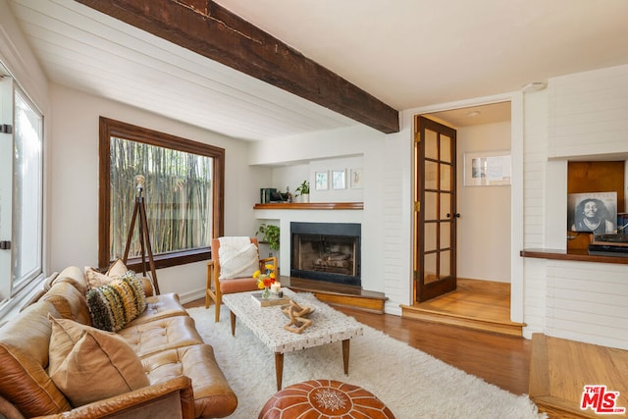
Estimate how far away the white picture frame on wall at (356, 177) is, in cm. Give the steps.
Opposite edges: (356, 168), (356, 189)
True span: about 29.3 cm
Span in the image = 189 - 168 = 21 px
Focal length: about 320 px
Distance from the camera = focal length * true span / span in the image = 320 * 29.3 / 21 = 446.5 cm
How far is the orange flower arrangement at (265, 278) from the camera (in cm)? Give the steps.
Opposite edges: (266, 263), (266, 291)
True span: about 25.3 cm
Span in the image = 291 - 263 = 28 px
Distance from the camera = focal length * true span / span in the image = 320 * 25.3 / 28 = 289.1 cm
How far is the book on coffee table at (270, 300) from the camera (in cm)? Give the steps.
Opposite edges: (251, 295), (290, 300)
True span: about 35.1 cm
Span in the image = sqrt((290 - 251)^2 + (300 - 295)^2) = 39 px
Distance from the camera = focal length * true span / span in the image = 320 * 35.1 / 39 = 288.0 cm
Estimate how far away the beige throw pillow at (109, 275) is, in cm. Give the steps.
Opposite edges: (85, 278), (127, 268)
True span: about 31.7 cm
Span in the image = sqrt((127 - 85)^2 + (278 - 268)^2) = 43 px
Distance from the camera = focal length * true span / span in the image = 320 * 31.7 / 43 = 235.9 cm
